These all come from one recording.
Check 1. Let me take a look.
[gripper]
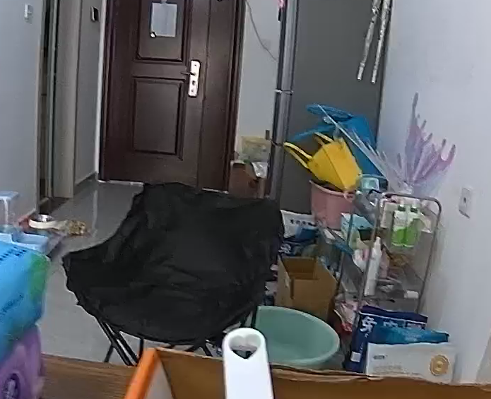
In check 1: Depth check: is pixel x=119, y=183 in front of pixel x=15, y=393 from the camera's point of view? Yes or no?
No
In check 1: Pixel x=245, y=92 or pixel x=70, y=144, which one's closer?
Of pixel x=245, y=92 and pixel x=70, y=144, the one nearer the lens is pixel x=70, y=144.
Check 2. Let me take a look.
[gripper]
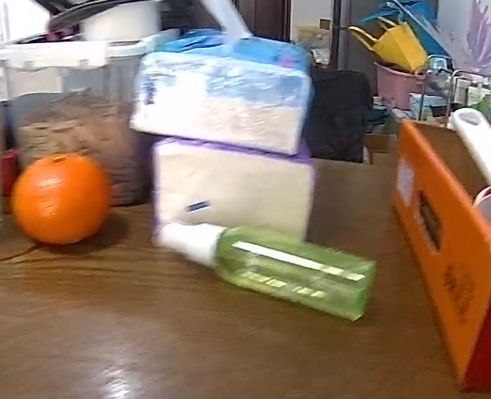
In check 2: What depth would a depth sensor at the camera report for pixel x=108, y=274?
From the lens, pixel x=108, y=274 is about 1.0 feet away.
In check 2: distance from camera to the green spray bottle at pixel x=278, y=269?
Relative to the camera, the green spray bottle at pixel x=278, y=269 sits at a depth of 0.9 feet.
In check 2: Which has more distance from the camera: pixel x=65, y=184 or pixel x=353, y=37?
Out of pixel x=353, y=37 and pixel x=65, y=184, the one further from the camera is pixel x=353, y=37.
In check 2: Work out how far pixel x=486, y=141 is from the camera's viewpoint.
The camera is separated from pixel x=486, y=141 by 1.2 feet.
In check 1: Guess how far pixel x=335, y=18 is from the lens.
Seen from the camera, pixel x=335, y=18 lies at a depth of 8.9 feet.
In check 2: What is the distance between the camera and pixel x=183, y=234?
Looking through the camera, pixel x=183, y=234 is about 1.0 feet away.
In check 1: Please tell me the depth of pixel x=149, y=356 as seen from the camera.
The scene depth at pixel x=149, y=356 is 1.0 feet.
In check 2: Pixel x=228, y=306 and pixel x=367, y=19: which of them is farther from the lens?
Of pixel x=228, y=306 and pixel x=367, y=19, the camera is farther from pixel x=367, y=19.
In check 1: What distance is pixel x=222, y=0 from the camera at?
The scene depth at pixel x=222, y=0 is 14.1 feet.
